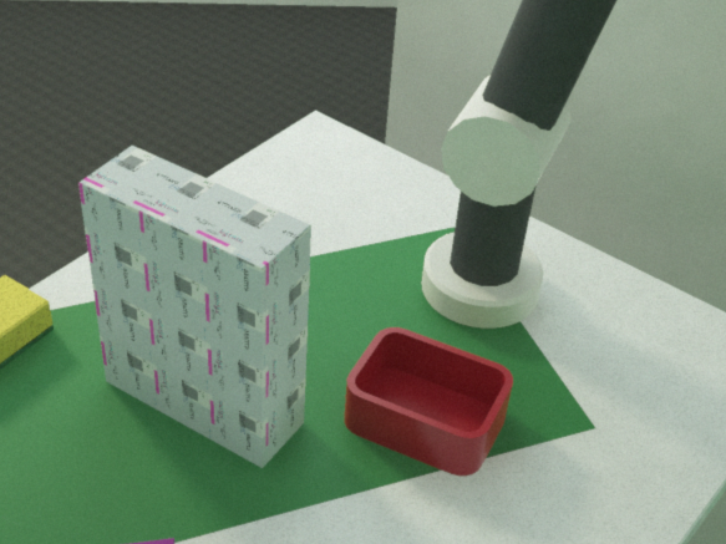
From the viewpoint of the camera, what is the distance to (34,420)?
3.061ft

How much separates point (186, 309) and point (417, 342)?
0.738 ft

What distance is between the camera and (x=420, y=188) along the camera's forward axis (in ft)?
3.991

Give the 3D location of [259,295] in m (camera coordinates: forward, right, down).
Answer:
(0.785, -0.073, 0.017)

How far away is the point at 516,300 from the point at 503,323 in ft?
0.085

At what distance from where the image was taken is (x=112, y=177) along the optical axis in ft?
2.743

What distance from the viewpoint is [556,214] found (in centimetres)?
139.1

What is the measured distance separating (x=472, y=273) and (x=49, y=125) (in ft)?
6.566

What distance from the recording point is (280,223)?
806 mm

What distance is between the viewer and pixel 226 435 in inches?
35.88

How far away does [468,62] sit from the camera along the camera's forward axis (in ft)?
4.460

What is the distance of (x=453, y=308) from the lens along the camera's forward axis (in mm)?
1044

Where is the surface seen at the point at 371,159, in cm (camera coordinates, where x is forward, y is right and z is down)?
(125.2, 1.0, -12.6)

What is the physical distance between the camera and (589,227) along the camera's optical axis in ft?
4.484

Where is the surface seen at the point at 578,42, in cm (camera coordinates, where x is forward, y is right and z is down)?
(87.0, 16.6, -17.7)

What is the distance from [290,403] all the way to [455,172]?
245mm
